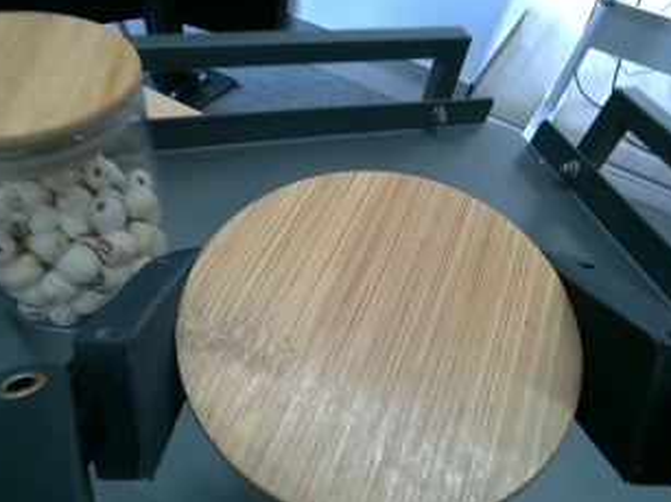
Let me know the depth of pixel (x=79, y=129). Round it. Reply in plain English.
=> About 11 cm from the camera.
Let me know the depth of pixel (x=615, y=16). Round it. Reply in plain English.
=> About 141 cm from the camera.
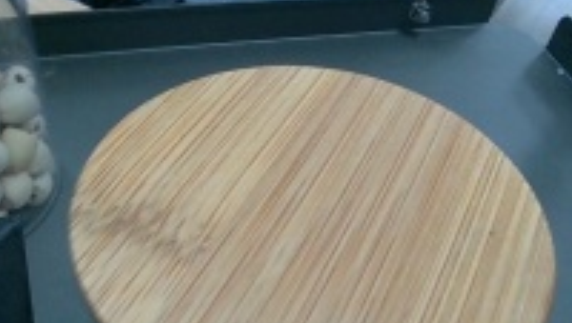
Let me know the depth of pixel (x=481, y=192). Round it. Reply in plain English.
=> About 9 cm from the camera.
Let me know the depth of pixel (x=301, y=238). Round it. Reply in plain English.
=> About 8 cm from the camera.
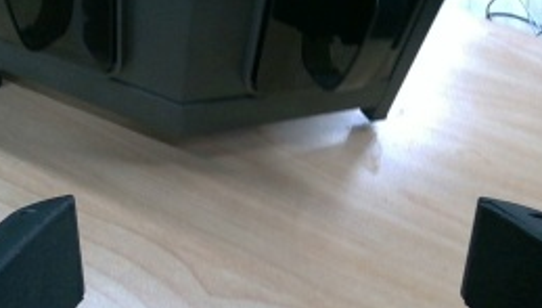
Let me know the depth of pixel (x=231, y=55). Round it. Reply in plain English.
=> About 21 cm from the camera.
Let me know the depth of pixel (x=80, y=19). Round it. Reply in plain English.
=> About 19 cm from the camera.
